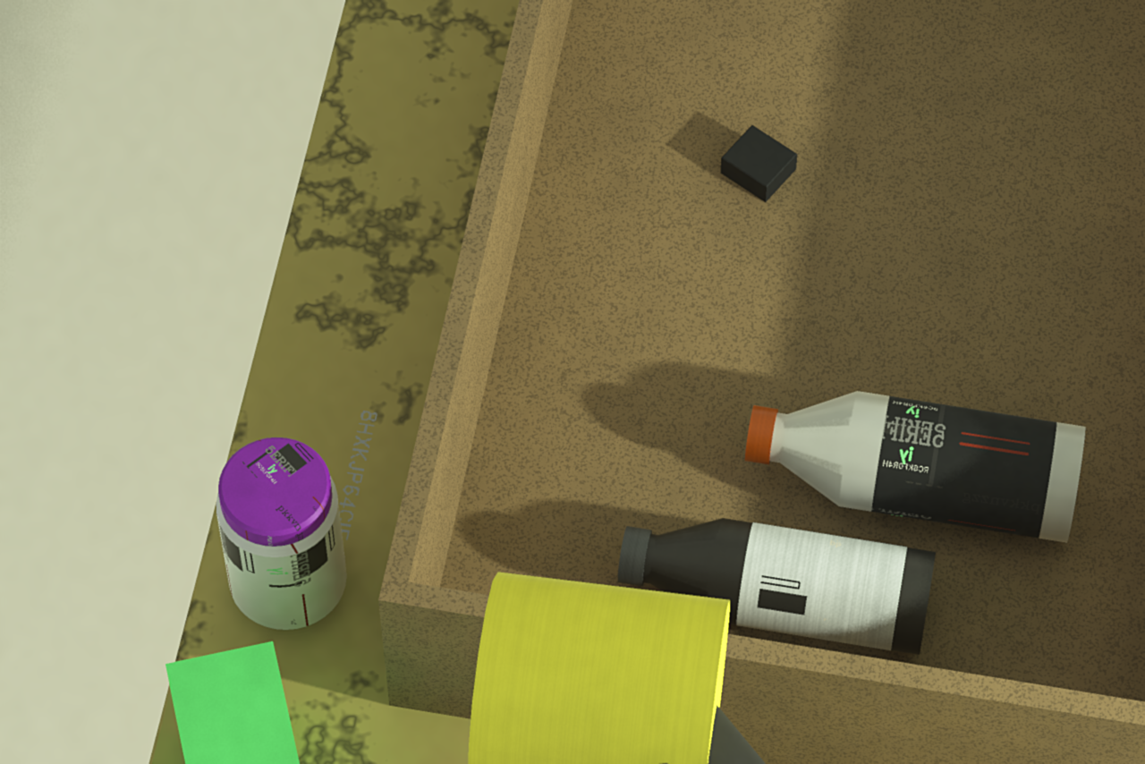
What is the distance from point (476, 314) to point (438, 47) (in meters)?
0.260

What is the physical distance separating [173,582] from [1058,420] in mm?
902

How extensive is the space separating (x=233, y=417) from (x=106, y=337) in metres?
0.120

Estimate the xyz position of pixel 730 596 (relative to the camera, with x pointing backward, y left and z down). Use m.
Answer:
(-2.013, -0.081, 0.110)

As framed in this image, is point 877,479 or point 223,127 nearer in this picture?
point 877,479

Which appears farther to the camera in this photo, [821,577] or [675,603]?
[821,577]

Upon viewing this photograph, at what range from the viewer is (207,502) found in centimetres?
285.1

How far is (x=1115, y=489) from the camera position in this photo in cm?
209.2

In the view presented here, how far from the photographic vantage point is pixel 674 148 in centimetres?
220.4

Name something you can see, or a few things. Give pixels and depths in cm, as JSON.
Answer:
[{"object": "bottle", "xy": [791, 580], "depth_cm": 200.8}]

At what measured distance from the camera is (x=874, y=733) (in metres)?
1.955

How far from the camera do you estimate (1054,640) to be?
2047 millimetres

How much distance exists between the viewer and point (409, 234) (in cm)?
217.9

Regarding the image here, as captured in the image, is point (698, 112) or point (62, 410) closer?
point (698, 112)

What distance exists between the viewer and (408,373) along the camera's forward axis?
2.134 metres

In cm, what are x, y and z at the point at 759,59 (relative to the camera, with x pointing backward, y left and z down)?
(-223.5, -10.7, -18.4)

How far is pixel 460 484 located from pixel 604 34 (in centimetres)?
31.0

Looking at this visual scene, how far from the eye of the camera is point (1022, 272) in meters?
2.162
